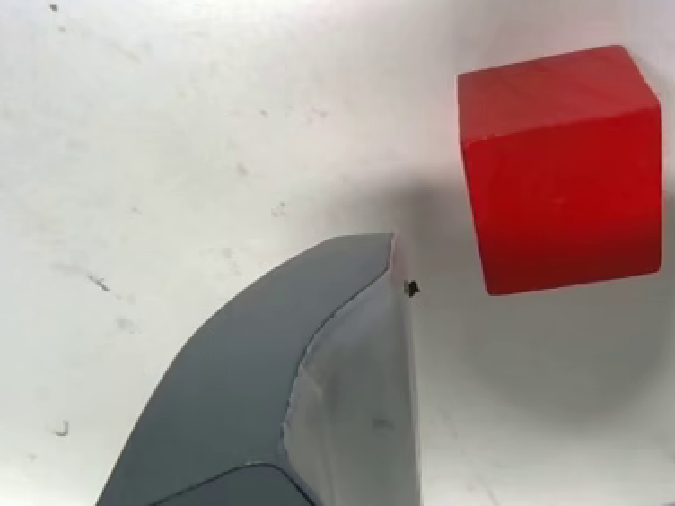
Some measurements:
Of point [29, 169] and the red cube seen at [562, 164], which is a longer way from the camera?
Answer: point [29, 169]
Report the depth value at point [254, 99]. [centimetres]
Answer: 18.4 centimetres
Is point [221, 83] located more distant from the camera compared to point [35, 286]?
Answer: nope
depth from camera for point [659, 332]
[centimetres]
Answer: 20.9 centimetres
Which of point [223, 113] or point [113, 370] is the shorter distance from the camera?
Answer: point [223, 113]
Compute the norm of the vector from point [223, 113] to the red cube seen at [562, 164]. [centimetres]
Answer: 9.1 centimetres
